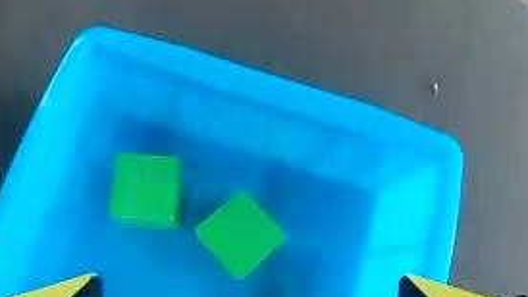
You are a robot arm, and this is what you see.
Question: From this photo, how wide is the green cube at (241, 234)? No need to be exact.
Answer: 27 millimeters

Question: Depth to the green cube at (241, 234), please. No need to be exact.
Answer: 168 millimeters

